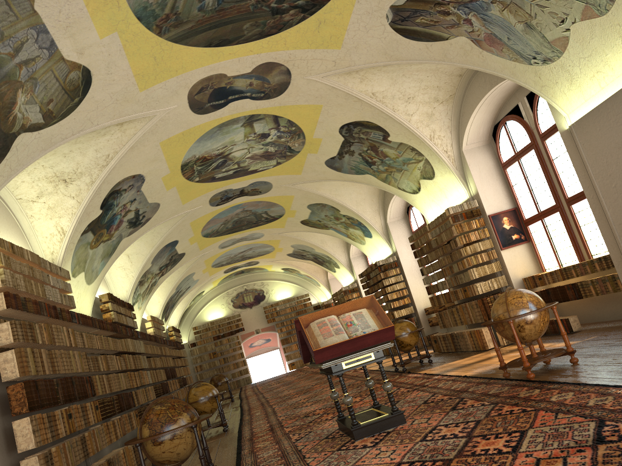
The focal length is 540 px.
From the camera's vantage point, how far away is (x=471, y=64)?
36.1 ft

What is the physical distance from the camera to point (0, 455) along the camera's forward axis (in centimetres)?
847

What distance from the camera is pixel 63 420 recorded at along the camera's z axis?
9735 millimetres

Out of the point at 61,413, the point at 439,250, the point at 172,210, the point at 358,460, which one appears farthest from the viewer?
the point at 172,210

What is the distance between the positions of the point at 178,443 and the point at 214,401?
6.79 metres

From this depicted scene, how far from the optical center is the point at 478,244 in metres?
14.2

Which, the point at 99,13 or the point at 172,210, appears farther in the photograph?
the point at 172,210

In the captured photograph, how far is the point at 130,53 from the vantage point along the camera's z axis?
30.8 feet

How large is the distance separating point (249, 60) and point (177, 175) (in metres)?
5.37

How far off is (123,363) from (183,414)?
359 inches

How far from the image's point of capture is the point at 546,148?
496 inches

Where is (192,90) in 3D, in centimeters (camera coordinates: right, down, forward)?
(-257, -331, 1164)

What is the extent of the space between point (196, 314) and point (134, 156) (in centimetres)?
2642

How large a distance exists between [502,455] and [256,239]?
23.9 m

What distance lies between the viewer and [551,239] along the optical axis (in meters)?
13.5

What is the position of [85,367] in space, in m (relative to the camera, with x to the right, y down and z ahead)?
(-5.02, 2.76, 11.99)

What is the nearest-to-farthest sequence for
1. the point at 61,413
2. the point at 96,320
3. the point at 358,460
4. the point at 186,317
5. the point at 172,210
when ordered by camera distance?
the point at 358,460, the point at 61,413, the point at 96,320, the point at 172,210, the point at 186,317

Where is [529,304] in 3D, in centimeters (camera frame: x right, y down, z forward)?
(348, 96, 856)

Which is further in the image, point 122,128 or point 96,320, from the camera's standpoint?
point 96,320

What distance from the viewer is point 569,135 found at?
10.5 m

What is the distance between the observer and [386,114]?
45.9 feet

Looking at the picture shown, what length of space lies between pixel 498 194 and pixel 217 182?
891cm

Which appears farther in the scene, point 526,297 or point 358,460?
point 526,297
